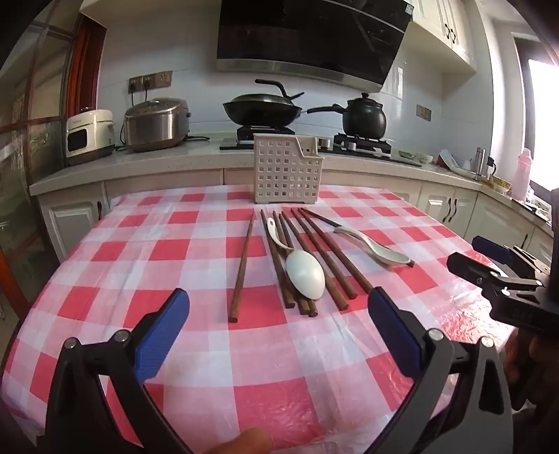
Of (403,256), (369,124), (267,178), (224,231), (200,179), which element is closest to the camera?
(403,256)

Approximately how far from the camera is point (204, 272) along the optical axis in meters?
0.251

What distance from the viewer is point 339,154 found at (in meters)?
0.659

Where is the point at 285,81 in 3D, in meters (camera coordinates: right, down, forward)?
(0.039, -0.789, 0.948)

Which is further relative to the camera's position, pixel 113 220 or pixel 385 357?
pixel 113 220

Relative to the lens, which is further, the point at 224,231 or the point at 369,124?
the point at 369,124

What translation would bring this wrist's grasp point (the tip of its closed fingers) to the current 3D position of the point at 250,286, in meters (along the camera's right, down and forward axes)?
(-0.031, 0.030, 0.107)

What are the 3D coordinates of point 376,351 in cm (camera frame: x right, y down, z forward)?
(9.0, 11.1, 16.1)

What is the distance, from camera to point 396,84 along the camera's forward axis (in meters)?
1.036

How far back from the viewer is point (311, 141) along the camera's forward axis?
1.600 feet

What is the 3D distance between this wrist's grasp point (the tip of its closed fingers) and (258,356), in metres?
0.079

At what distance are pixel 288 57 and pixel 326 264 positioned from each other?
100.5 cm

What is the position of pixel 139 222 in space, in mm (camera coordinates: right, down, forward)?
(-271, -15, 359)

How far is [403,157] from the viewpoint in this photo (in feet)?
3.723

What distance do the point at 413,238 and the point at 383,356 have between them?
28.6cm

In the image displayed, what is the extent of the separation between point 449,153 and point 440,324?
1536 mm

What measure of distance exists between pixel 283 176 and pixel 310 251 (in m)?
0.209

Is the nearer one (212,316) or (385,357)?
(385,357)

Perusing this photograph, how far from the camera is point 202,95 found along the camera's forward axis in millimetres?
901

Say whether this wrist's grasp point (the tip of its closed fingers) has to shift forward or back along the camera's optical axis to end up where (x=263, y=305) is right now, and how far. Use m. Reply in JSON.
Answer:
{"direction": "forward", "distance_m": 0.083}

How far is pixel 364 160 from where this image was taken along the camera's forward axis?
0.600 m

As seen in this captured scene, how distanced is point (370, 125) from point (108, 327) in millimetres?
1022

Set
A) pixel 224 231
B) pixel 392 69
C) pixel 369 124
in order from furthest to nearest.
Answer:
pixel 392 69, pixel 369 124, pixel 224 231

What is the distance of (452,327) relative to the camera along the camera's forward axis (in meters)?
0.172

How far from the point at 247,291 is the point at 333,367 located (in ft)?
0.402

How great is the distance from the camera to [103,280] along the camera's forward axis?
0.685 feet

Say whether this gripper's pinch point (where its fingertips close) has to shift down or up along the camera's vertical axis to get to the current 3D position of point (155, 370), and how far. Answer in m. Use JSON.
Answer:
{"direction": "down", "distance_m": 0.023}
